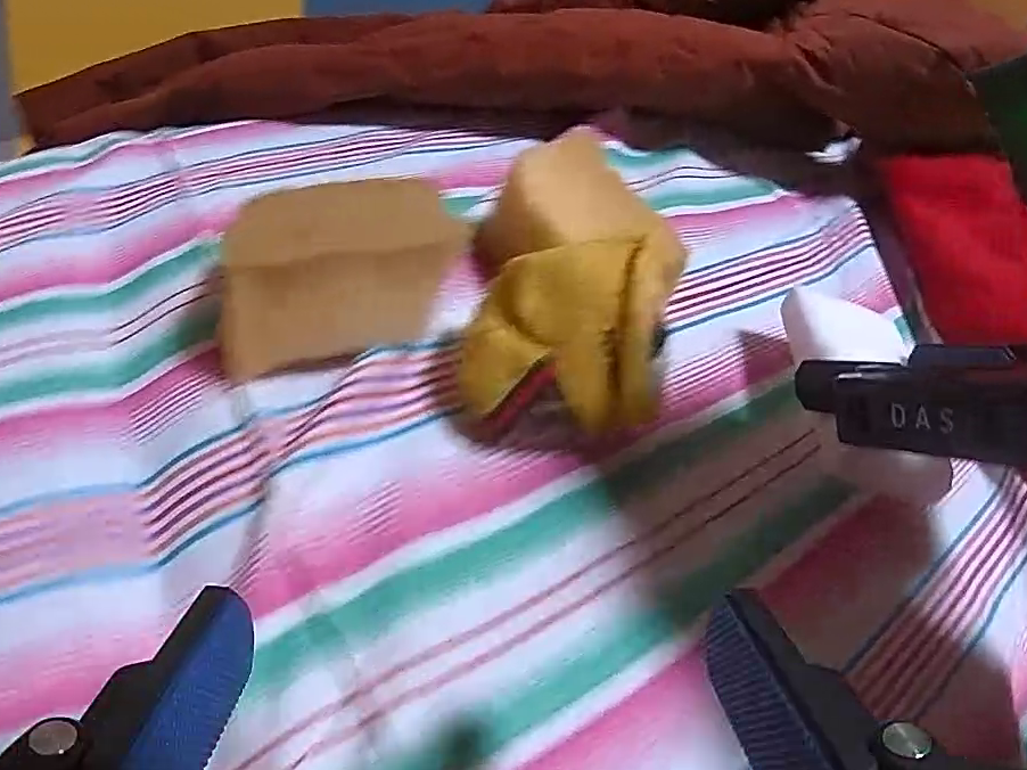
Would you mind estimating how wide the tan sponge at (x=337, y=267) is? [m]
approx. 0.080 m
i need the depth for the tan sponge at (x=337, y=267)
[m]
approx. 0.215 m
